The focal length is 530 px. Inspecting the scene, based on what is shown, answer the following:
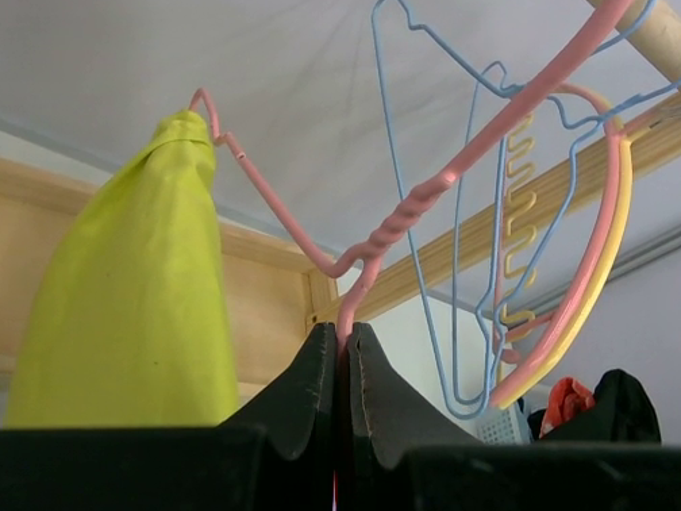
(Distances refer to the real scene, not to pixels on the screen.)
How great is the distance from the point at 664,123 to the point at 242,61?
43.9 centimetres

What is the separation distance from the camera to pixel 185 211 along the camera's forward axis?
0.885 ft

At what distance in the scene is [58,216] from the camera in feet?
2.053

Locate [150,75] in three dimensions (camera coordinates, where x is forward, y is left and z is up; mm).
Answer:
(626, 225, 213)

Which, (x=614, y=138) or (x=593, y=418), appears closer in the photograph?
(x=614, y=138)

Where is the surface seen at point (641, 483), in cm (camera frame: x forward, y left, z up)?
(3.1, -1.8, -1.3)

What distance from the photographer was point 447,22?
591mm

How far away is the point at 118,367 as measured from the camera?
229 millimetres

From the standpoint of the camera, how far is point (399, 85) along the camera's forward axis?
65.9cm

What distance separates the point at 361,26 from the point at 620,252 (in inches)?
27.78

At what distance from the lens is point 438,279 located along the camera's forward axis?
0.606 metres

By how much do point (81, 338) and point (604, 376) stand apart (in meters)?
0.779

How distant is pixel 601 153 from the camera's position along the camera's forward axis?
449 millimetres

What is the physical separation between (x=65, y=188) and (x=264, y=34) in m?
0.289

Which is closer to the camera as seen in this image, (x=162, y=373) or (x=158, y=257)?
(x=162, y=373)

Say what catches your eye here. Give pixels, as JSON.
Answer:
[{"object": "hanger", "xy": [441, 179]}]

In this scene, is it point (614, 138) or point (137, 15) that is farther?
point (137, 15)

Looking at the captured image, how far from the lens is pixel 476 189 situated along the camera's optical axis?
2.712 ft
